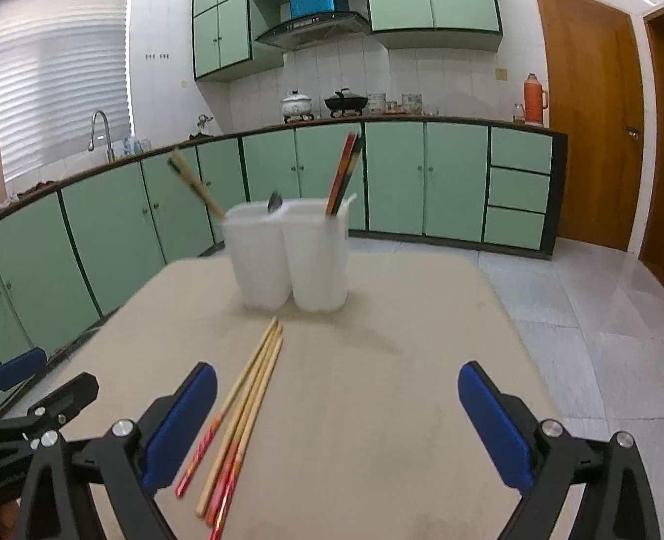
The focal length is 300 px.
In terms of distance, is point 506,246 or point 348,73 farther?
point 348,73

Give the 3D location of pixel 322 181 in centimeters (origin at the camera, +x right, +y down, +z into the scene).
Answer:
(-6.2, -57.7, 190.7)

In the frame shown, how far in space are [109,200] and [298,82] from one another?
69.15 inches

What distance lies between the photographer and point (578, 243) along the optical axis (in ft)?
5.641

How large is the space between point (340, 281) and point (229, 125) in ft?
9.051

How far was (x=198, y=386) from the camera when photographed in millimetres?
90

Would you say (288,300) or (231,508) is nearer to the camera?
(231,508)

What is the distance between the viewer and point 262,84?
7.456 ft

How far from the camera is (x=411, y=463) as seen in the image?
182mm

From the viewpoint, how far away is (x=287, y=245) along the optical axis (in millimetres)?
338

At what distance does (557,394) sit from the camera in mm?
709

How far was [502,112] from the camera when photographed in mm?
1659

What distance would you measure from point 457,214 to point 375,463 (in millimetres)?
1683

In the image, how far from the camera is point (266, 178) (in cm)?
207.2

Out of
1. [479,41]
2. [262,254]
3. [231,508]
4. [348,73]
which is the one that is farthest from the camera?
[348,73]

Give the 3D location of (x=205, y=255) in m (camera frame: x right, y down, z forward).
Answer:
(-0.839, -0.098, 1.874)

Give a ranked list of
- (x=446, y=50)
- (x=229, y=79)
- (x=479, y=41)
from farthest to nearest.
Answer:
1. (x=229, y=79)
2. (x=446, y=50)
3. (x=479, y=41)

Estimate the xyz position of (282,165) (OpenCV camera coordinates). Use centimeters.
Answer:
(-33.8, -71.5, 197.1)

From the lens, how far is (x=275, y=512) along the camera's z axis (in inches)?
6.03

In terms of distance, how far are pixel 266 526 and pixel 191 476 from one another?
0.237 ft

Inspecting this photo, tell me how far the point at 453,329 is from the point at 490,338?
0.145ft

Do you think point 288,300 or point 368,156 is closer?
point 288,300

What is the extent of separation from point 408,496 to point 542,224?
177.2cm
